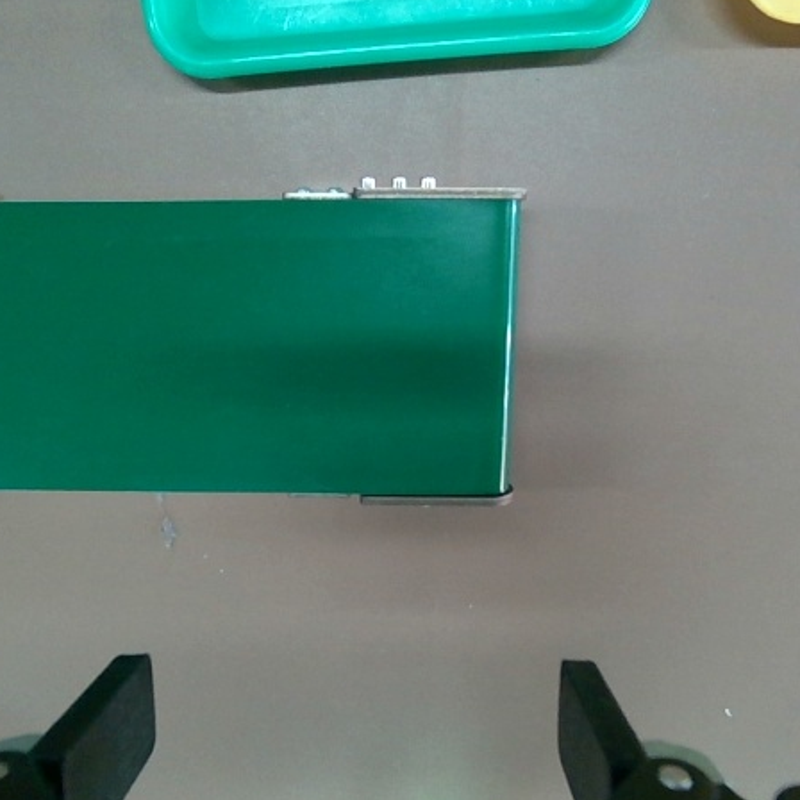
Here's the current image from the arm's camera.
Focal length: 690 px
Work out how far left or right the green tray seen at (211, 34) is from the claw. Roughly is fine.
Left 9 centimeters.
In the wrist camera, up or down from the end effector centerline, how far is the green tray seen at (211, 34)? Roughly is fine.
Up 24 centimeters.
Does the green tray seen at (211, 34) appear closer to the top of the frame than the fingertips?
Yes.
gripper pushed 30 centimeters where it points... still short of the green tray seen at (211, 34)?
No.
